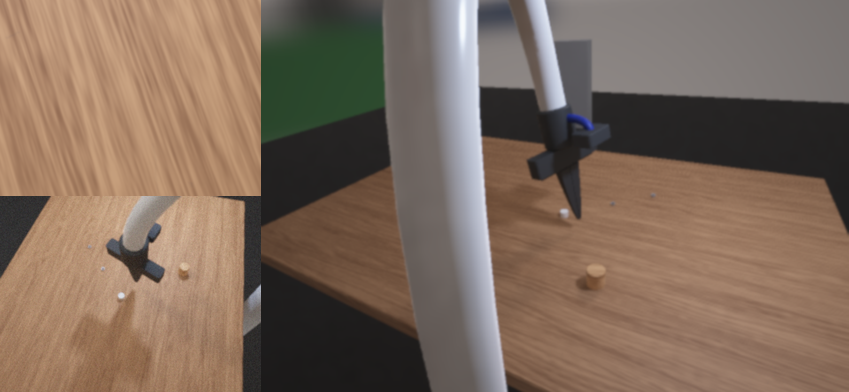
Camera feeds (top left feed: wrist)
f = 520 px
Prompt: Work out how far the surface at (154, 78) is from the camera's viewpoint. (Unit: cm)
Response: 19.3 cm

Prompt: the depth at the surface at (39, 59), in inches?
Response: 7.6 in

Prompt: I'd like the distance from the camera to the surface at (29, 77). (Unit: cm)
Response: 19.3 cm

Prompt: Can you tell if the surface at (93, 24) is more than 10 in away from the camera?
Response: nope

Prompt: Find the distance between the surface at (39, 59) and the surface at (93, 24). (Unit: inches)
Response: 1.0 in

